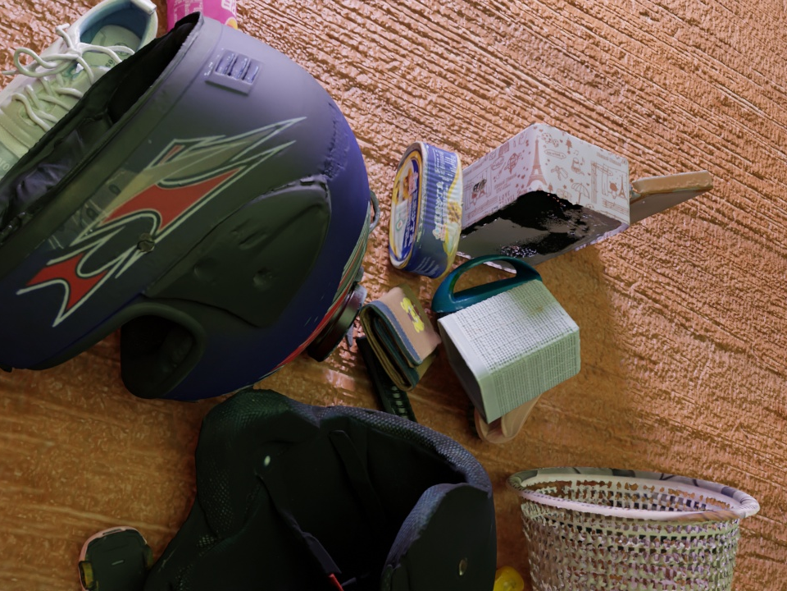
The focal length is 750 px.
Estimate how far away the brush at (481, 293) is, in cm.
81.5
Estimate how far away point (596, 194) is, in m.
0.778
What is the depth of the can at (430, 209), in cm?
80.0
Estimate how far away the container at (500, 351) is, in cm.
74.2
